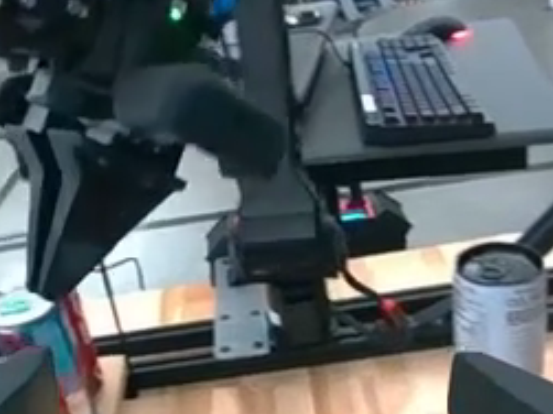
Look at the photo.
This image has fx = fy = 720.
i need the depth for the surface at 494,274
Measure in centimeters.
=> Depth: 47.0 centimeters.
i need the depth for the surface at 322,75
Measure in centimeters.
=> Depth: 123.1 centimeters.
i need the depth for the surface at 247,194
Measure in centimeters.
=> Depth: 59.1 centimeters.
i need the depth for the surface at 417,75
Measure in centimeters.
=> Depth: 108.2 centimeters.
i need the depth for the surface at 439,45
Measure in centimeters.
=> Depth: 123.9 centimeters.
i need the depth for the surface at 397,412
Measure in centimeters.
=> Depth: 58.3 centimeters.
